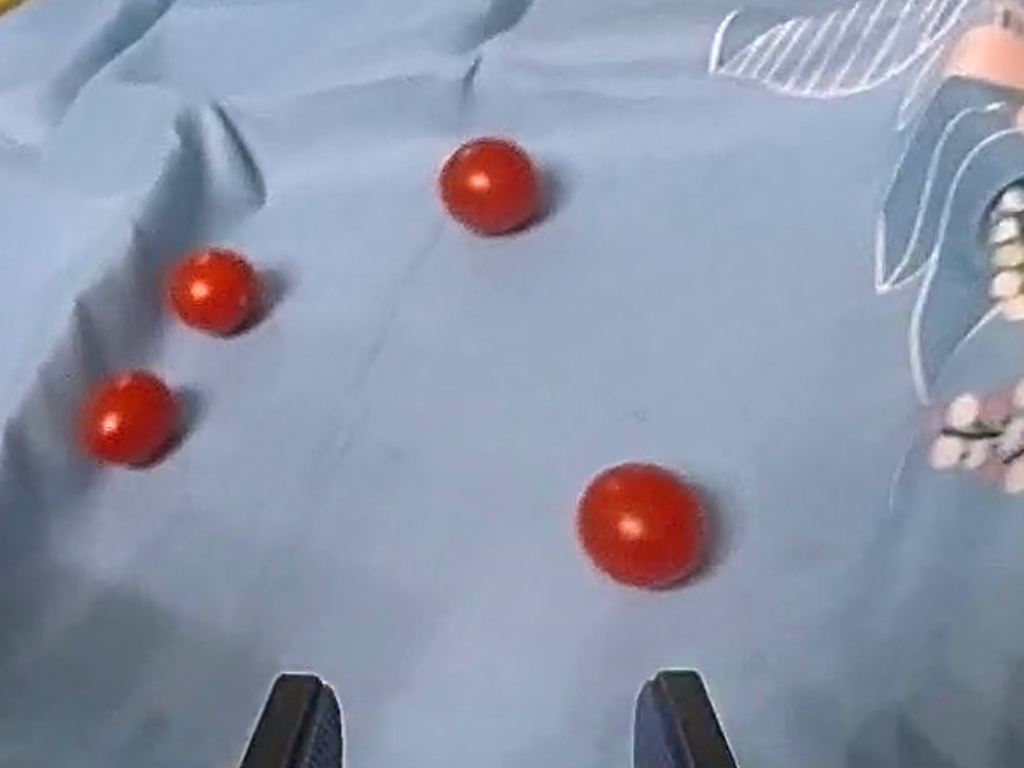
> Which horizontal direction in the frame leads the light blue flowered cloth @ (837,27) to the dark red tomato @ (643,523)?
left
> What vertical direction in the picture is the dark red tomato @ (643,523) from the light blue flowered cloth @ (837,27), up or down?
down
> Estimate the width of the dark red tomato @ (643,523): is it below 4.2 cm? (Y/N)
Y
